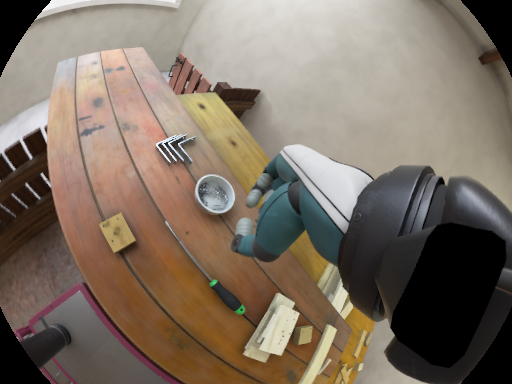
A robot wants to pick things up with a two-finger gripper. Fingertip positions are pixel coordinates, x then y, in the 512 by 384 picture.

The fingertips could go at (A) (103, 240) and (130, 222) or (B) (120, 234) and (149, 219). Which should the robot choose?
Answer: A

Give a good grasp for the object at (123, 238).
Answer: [[103, 243], [132, 224]]

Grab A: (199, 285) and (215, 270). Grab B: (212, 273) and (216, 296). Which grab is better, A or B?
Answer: A

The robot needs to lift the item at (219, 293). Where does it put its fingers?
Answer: [[202, 296], [228, 279]]

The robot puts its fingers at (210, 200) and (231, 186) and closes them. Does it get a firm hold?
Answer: Yes

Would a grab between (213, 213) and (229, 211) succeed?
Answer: No

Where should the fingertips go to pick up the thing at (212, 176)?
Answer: [[200, 177], [217, 205]]

